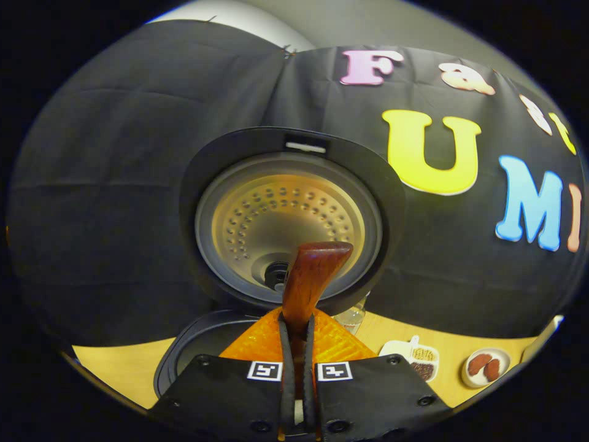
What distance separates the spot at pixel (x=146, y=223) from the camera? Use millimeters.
620
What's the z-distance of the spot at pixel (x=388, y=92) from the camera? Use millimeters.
570
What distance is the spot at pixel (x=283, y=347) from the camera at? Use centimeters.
8.1
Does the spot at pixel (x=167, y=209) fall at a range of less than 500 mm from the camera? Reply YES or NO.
NO
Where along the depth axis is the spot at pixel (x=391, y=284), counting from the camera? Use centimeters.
57.3
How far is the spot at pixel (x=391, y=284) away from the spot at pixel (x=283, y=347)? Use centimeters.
61.5
